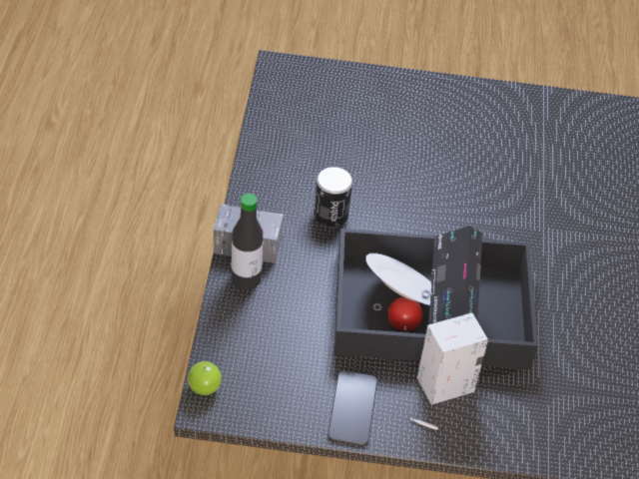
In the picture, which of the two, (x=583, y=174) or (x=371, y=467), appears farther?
(x=371, y=467)

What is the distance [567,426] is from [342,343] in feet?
1.462

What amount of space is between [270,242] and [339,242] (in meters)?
0.141

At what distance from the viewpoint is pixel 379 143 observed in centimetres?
292.4

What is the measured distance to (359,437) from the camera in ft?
7.862

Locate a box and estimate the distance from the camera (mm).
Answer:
(451, 358), 2370 mm

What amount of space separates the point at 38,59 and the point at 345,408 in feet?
7.743

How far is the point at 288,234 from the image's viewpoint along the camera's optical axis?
2.727 meters

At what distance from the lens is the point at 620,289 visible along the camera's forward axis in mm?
2684

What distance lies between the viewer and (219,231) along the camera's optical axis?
262.5 centimetres

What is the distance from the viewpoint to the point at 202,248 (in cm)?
387.2

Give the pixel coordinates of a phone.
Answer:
(352, 408)

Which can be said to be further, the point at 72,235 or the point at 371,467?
the point at 72,235

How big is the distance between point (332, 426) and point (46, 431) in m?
1.260

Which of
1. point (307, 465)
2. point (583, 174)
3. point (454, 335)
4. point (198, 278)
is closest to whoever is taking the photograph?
point (454, 335)

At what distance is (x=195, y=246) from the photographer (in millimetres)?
3876

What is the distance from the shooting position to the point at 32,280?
3.751 meters

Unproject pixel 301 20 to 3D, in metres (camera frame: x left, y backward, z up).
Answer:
(0.064, -4.603, 0.765)

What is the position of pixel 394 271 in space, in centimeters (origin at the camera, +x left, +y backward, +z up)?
(-15.0, -262.8, -6.5)
